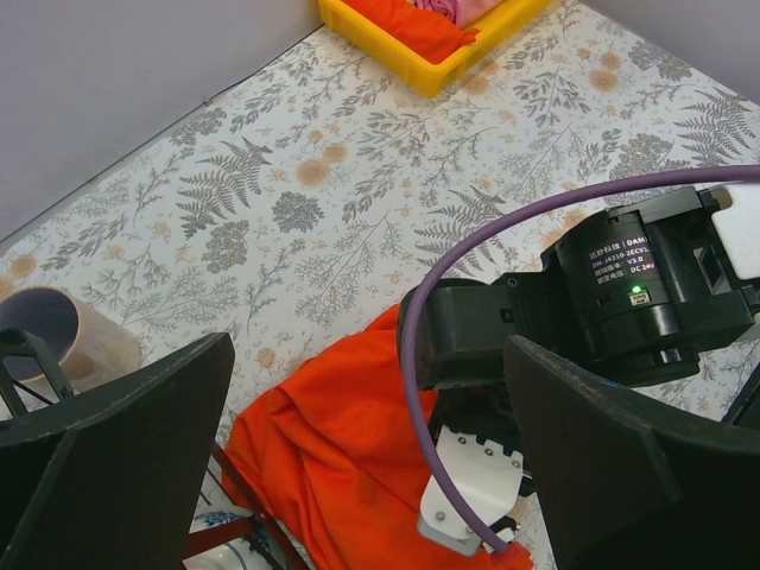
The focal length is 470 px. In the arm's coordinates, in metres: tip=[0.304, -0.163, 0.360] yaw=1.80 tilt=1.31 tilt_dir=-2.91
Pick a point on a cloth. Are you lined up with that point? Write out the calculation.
Cloth: at (325, 448)
Going straight down, the gripper lands at: (364, 445)
Gap right in the image ~ -0.033 m
Gap up in the image ~ -0.002 m
Image right, in the arm's axes = (cos(yaw), sin(yaw)) = (cos(1.80), sin(1.80)) = (-0.227, 0.974)
Image up, in the arm's axes = (-sin(yaw), cos(yaw)) = (-0.974, -0.227)
Move = gap right * image right + gap up * image up = -0.033 * (-0.227, 0.974) + (-0.002) * (-0.974, -0.227) = (0.009, -0.032) m
New position = tip + move = (0.304, -0.163) + (0.009, -0.032) = (0.313, -0.195) m
Distance to move = sqrt(0.009**2 + (-0.032)**2) = 0.033 m
Lined up (within 0.02 m)? 0.033 >= 0.02, so no
